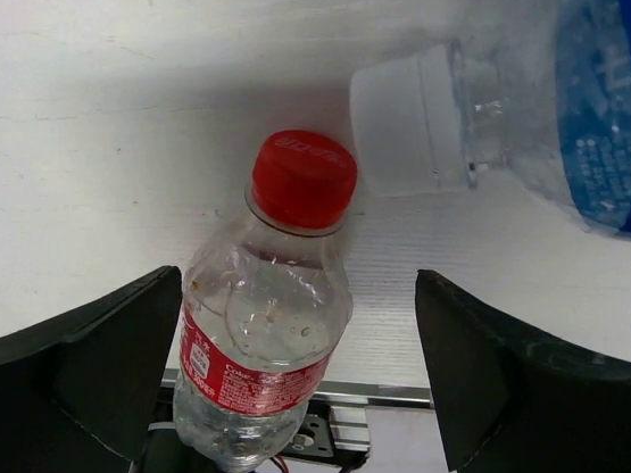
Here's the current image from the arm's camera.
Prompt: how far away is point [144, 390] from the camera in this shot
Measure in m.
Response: approximately 0.120 metres

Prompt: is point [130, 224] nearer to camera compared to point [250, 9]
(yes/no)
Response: no

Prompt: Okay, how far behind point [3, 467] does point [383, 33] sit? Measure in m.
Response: approximately 0.046 metres

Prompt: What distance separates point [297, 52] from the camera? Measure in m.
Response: approximately 0.123 metres

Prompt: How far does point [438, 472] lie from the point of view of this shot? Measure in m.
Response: approximately 0.323 metres

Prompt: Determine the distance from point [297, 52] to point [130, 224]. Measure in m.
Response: approximately 0.107 metres

